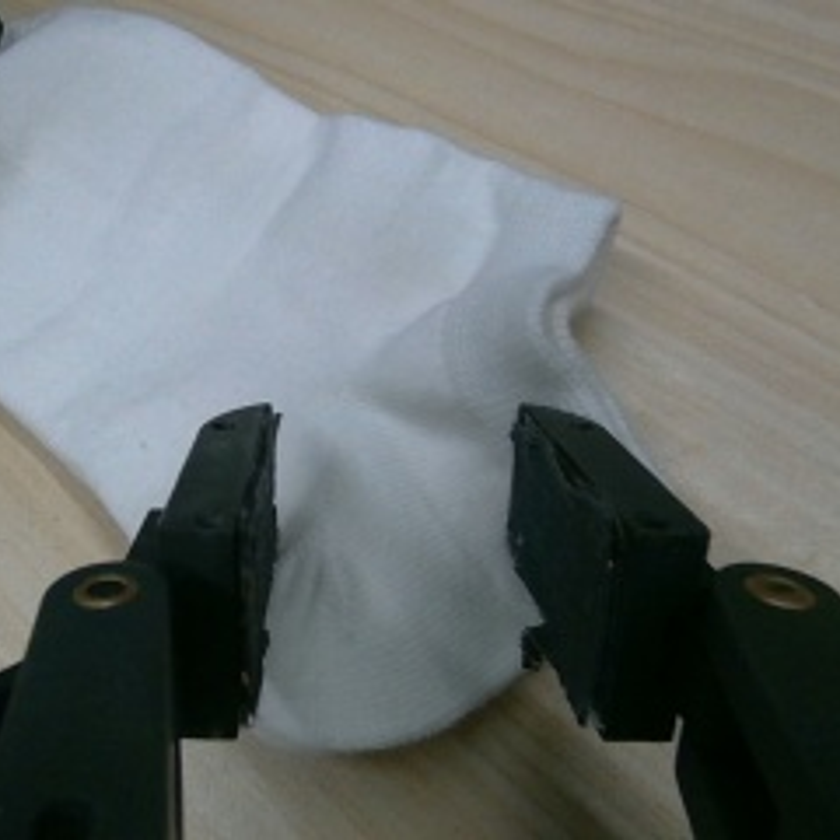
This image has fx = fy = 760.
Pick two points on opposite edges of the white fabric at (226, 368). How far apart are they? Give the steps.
Actual span ≈ 7.5 cm
Opposite edges: (91, 486), (469, 158)
Span in the image = √((469 − 91)² + (486 − 158)²) = 500 px
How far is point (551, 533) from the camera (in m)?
0.082
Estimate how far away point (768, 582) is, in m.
0.067
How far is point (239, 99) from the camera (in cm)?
14.4
